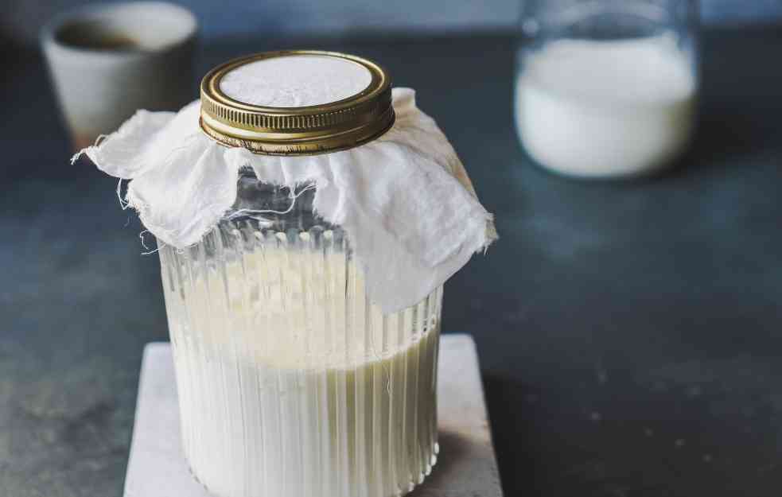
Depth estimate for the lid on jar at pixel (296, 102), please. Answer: 57.9 centimeters.
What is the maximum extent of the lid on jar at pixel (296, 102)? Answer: 7.2 centimeters.
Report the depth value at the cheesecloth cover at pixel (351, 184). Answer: 55.9 centimeters.
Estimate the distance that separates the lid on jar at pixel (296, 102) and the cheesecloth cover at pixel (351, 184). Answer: 4.3 centimeters.
